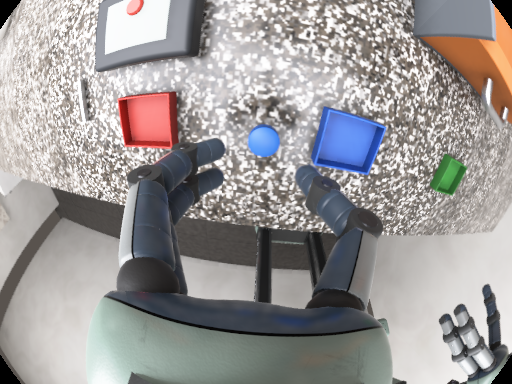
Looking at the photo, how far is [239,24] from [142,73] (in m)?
0.113

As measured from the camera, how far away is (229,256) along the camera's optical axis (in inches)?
74.22

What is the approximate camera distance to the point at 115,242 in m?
1.883

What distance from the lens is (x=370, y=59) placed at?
12.3cm

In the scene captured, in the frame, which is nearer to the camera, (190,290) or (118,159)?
(118,159)

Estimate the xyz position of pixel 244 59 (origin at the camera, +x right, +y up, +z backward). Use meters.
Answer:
(-0.011, 0.123, -0.138)

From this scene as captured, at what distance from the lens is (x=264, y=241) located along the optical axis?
1.095 meters

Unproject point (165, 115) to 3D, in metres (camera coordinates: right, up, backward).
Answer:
(-0.098, 0.083, -0.169)

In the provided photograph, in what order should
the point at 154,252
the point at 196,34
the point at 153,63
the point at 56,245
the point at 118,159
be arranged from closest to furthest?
1. the point at 154,252
2. the point at 196,34
3. the point at 153,63
4. the point at 118,159
5. the point at 56,245

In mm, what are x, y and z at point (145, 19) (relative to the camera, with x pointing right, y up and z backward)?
(-95, 149, -85)

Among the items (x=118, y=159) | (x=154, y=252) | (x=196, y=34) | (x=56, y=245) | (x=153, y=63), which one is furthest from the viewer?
(x=56, y=245)

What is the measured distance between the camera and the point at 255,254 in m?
1.831

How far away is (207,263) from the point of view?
76.37 inches

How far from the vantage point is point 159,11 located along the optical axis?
8.3cm

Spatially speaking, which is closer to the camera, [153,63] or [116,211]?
[153,63]

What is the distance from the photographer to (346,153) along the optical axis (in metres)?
0.185

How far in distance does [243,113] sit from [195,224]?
158.4cm

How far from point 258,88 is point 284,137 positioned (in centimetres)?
5.8

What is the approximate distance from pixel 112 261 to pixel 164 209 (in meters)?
2.515

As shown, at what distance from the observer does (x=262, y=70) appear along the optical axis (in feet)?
0.473

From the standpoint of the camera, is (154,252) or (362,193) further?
(362,193)

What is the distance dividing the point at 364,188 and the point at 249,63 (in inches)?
8.01

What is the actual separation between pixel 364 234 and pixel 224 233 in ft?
5.455
